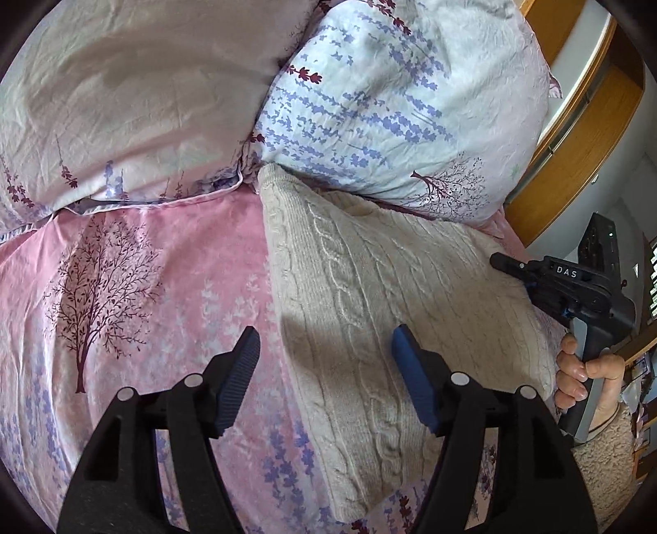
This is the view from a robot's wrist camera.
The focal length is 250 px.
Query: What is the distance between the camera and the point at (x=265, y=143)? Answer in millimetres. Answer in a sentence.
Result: Along the camera's viewing axis, the point at (x=265, y=143) is 183 mm out.
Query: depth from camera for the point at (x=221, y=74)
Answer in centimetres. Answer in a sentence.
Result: Along the camera's viewing axis, the point at (x=221, y=74) is 12.5 cm out.
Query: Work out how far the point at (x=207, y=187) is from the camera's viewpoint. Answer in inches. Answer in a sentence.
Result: The point at (x=207, y=187) lies at roughly 7.6 in from the camera.
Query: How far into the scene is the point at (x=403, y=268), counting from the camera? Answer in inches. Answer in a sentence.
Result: The point at (x=403, y=268) is at a depth of 6.6 in.
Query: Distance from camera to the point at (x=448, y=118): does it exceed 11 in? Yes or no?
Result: no
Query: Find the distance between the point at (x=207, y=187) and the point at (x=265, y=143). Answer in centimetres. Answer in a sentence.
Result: The distance from the point at (x=207, y=187) to the point at (x=265, y=143) is 6.3 cm.
